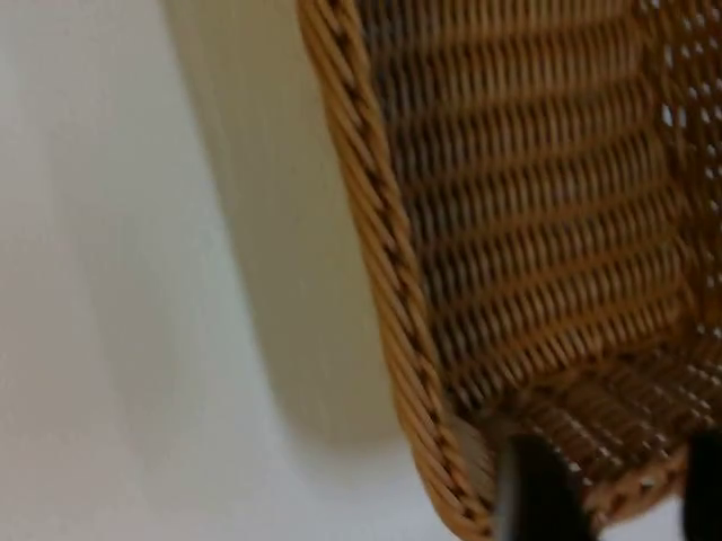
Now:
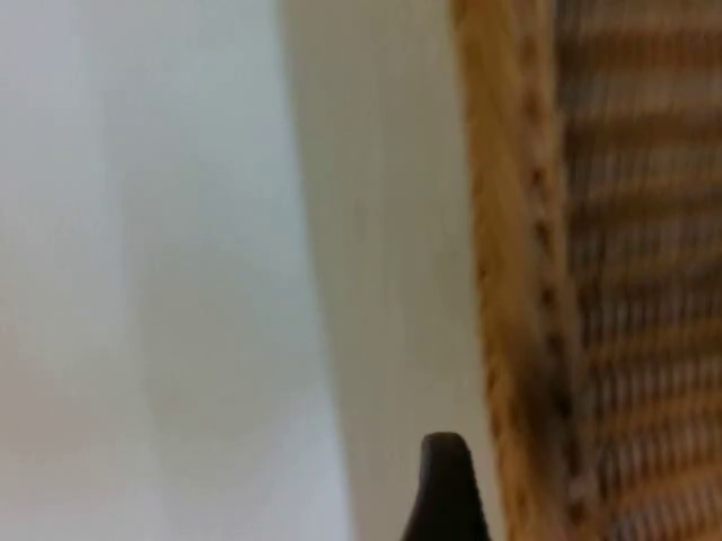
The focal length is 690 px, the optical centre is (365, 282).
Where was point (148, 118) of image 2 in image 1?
out of view
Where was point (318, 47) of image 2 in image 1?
out of view
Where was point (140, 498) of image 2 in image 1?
[75, 291]
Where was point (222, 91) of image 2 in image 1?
out of view
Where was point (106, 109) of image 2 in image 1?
out of view
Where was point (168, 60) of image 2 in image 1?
out of view
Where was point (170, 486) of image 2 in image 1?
[100, 282]
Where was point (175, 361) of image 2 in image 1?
[95, 180]
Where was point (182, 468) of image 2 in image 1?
[108, 267]
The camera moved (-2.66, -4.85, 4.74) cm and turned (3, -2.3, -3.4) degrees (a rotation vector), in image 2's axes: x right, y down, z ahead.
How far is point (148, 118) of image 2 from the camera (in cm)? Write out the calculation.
In image 1: out of view, so can't triangulate
Depth ~ 19.0 cm
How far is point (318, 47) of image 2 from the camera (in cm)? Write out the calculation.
In image 1: out of view, so can't triangulate
Depth ~ 20.4 cm
